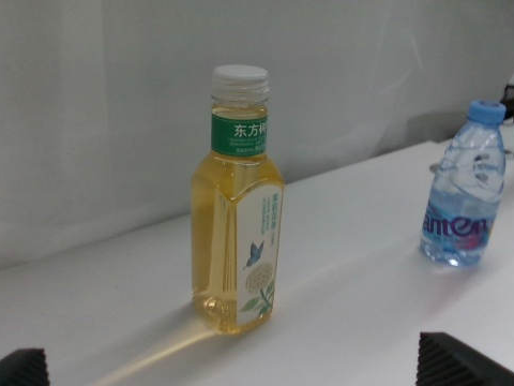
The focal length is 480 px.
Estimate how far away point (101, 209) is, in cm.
47.5
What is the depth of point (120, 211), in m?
0.490
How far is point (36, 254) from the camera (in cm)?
44.9
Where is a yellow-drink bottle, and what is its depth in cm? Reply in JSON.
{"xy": [237, 204], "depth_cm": 31.1}
